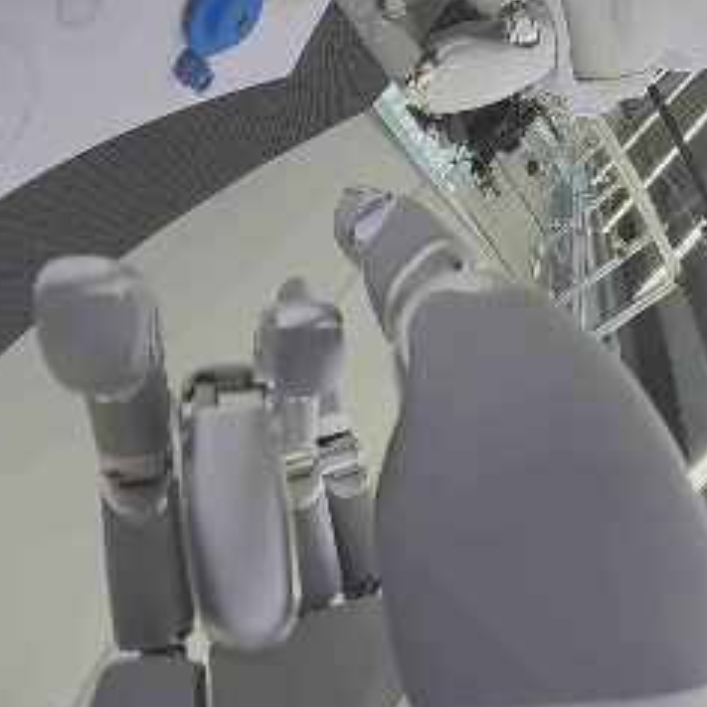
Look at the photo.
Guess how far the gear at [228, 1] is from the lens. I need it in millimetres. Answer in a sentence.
The camera sees the gear at [228, 1] at a depth of 208 millimetres.
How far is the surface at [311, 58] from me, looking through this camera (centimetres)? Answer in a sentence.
The z-distance from the camera to the surface at [311, 58] is 39.9 centimetres.
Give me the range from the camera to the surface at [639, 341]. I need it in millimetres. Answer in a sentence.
The range from the camera to the surface at [639, 341] is 2319 millimetres.
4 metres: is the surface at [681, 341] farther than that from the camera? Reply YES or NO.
NO.
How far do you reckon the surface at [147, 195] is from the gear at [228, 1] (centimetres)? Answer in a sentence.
The distance of the surface at [147, 195] from the gear at [228, 1] is about 16.8 centimetres.
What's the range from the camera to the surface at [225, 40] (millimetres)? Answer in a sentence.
Seen from the camera, the surface at [225, 40] lies at a depth of 227 millimetres.
